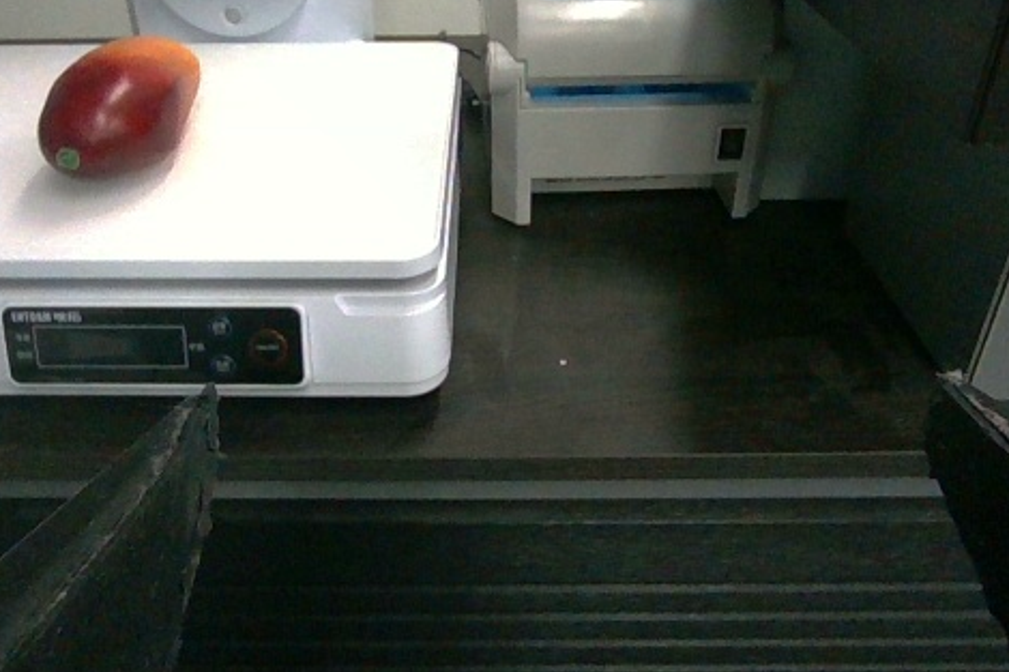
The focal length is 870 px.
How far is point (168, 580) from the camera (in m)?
0.088
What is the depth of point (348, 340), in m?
0.380
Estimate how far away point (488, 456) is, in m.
0.388
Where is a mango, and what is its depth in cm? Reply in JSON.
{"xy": [117, 106], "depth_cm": 39.8}
